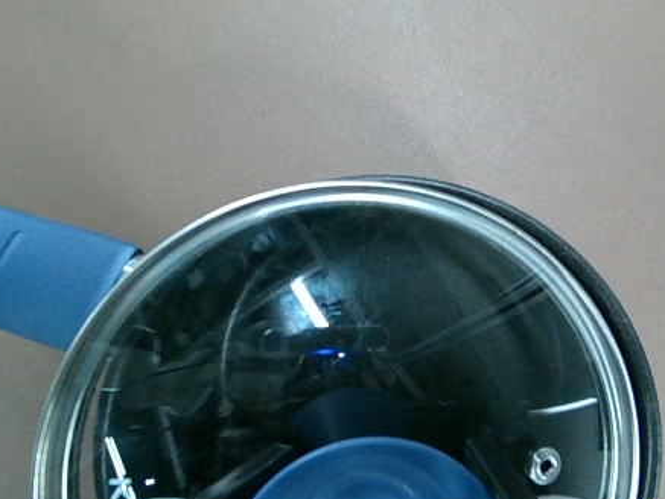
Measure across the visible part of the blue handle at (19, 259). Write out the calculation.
Real span ≈ 3.4 cm
Endpoints: (0, 327), (33, 216)
Span in the image = √((33 - 0)² + (327 - 216)²) = 116 px
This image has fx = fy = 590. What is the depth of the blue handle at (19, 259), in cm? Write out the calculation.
Distance = focal length × real span / span in the image = 590 × 3.4 / 116 = 17.3 cm
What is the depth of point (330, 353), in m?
0.179
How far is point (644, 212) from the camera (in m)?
0.256
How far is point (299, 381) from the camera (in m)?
0.177
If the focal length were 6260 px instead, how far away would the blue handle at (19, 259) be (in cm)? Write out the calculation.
Distance = focal length × real span / span in the image = 6260 × 3.4 / 116 = 183.5 cm
